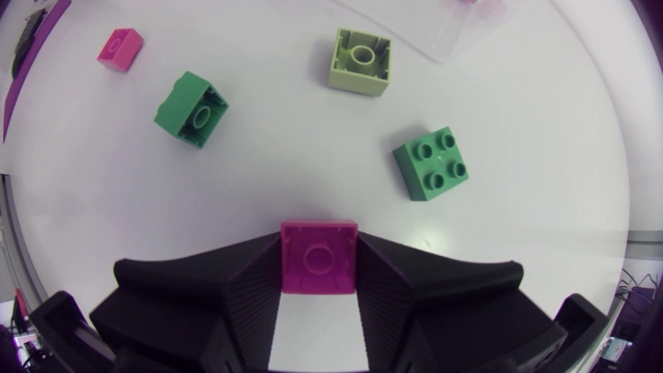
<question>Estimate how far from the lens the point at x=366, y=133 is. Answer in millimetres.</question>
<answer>~131 mm</answer>
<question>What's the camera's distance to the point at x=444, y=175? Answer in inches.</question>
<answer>~4.3 in</answer>
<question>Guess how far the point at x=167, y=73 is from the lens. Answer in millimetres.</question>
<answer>~130 mm</answer>
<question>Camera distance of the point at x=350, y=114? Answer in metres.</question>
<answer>~0.132 m</answer>
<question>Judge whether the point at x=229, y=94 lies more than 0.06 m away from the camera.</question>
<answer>yep</answer>
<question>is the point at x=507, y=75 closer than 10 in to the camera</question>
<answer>yep</answer>
